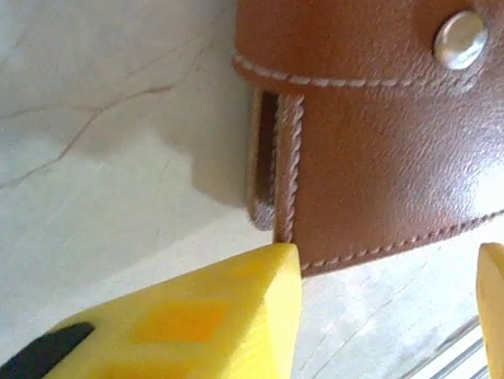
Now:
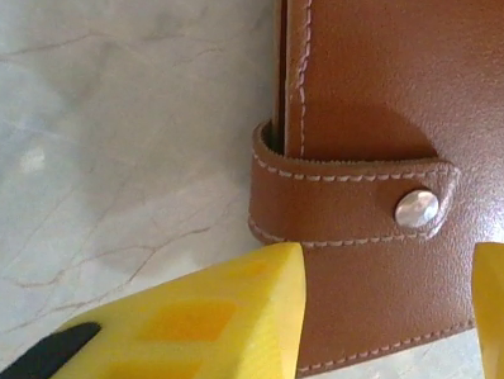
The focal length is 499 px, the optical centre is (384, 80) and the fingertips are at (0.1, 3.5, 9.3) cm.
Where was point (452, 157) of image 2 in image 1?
out of view
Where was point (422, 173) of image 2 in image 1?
out of view
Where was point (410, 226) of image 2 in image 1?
[450, 66]
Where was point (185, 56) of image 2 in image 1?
out of view
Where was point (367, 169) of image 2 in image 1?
out of view
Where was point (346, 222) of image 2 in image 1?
[373, 50]
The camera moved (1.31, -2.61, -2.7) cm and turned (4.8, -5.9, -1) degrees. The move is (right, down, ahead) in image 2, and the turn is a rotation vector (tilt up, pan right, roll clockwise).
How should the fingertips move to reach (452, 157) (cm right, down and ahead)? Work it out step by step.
Same point in image 1: out of view, so can't triangulate
Depth by eye ≈ 10.7 cm
Right of the camera = (x − centre x) × depth / focal length = (452 − 384) × 10.7 / 499 = 1.5 cm
Down from the camera = (y − centre y) × depth / focal length = (157 − 80) × 10.7 / 499 = 1.7 cm
From the fingertips = (right, down, depth) − fingertips = (1.5, 1.7, 10.7) − (0.1, 3.5, 9.3) = (1.4, -1.8, 1.4) cm
Between the fingers? no
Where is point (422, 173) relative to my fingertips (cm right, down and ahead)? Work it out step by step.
Same point in image 1: out of view, so can't triangulate
Depth by eye ≈ 10.1 cm
Right of the camera = (x − centre x) × depth / focal length = (422 − 384) × 10.1 / 499 = 0.8 cm
Down from the camera = (y − centre y) × depth / focal length = (173 − 80) × 10.1 / 499 = 1.9 cm
From the fingertips = (right, down, depth) − fingertips = (0.8, 1.9, 10.1) − (0.1, 3.5, 9.3) = (0.7, -1.6, 0.8) cm
Between the fingers? maybe
